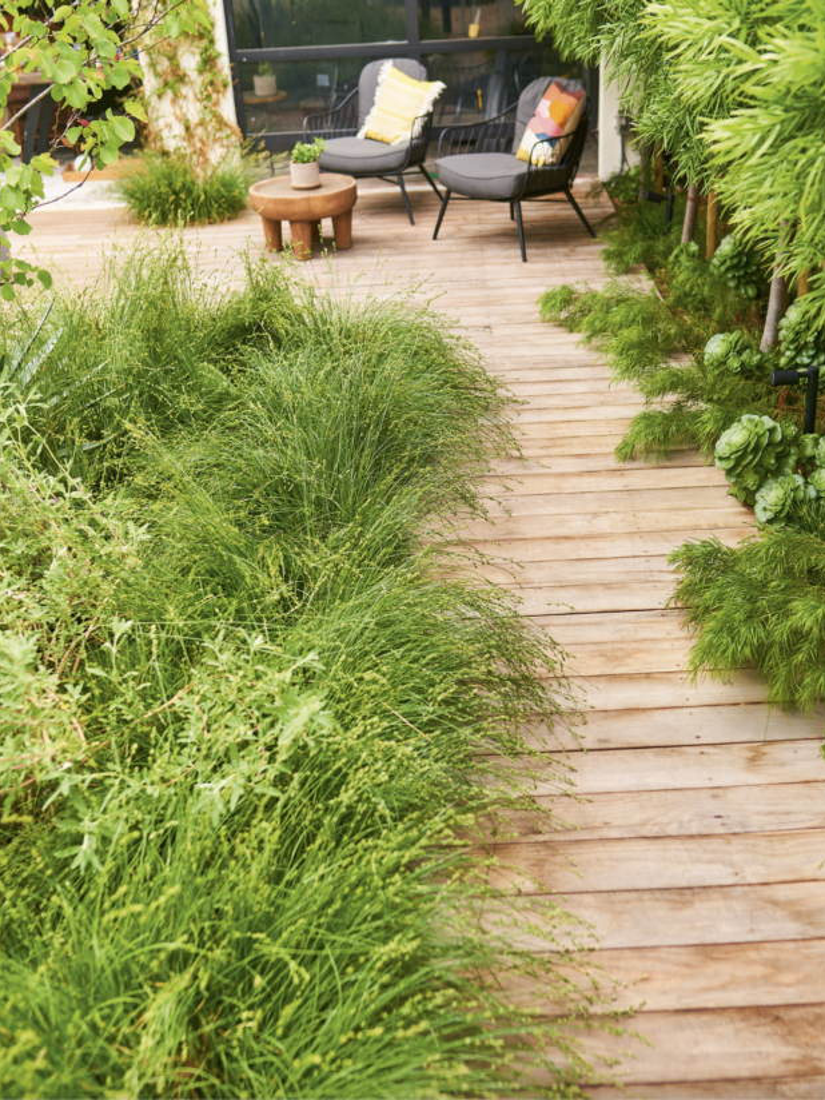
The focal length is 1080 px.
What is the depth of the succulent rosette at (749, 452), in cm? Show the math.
Endpoints: (777, 422), (729, 492)
Real size ≈ 27.4 cm
Size in the image = √((777 − 729)² + (492 − 422)²) = 85 px
Depth = focal length × real size ÷ size in the image = 1080 × 27.4 ÷ 85 = 348.1 cm
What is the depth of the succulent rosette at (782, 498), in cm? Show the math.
Endpoints: (800, 474), (757, 522)
Real size ≈ 19.7 cm
Size in the image = √((800 − 757)² + (522 − 474)²) = 64 px
Depth = focal length × real size ÷ size in the image = 1080 × 19.7 ÷ 64 = 332.4 cm
